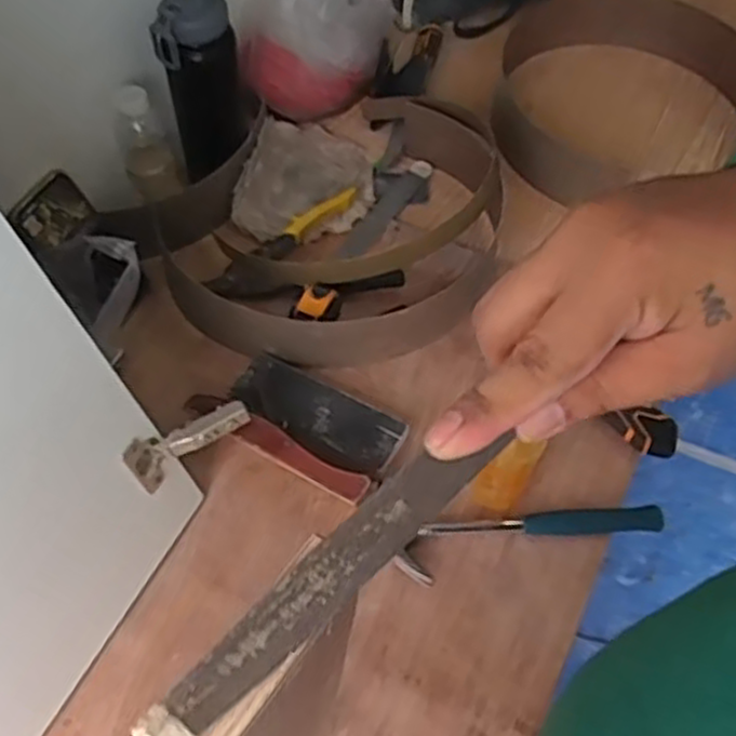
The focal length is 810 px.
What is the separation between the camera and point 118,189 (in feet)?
2.988

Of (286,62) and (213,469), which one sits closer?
(213,469)

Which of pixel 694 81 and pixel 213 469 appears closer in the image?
pixel 213 469

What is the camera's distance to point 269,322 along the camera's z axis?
79.7 cm

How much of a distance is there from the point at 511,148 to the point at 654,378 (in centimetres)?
78.5

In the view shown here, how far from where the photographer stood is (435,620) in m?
0.714

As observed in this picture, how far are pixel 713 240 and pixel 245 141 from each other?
75.0cm

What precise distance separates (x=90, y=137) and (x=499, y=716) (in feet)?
2.337

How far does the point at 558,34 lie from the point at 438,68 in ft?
0.557

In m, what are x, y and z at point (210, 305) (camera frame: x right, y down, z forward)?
(-0.159, -0.063, 0.811)

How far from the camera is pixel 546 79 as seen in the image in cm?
106.2

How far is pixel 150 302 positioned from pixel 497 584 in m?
0.477

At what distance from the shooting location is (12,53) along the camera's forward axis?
811mm

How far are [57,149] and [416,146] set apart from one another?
0.427m

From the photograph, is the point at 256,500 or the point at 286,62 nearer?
the point at 256,500

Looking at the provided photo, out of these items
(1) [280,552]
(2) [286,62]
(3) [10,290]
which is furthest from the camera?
(2) [286,62]

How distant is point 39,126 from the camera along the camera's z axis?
33.50 inches

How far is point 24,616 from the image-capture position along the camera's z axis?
0.631 metres

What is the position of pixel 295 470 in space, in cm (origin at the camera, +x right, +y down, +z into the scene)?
(-6.7, 9.4, 74.4)

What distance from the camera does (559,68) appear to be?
107.7 cm

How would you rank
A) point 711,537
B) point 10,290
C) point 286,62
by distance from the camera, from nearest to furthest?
point 10,290 → point 286,62 → point 711,537

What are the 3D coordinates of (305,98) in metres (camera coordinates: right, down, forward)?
(-0.079, -0.339, 1.014)

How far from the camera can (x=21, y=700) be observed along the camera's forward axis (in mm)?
641
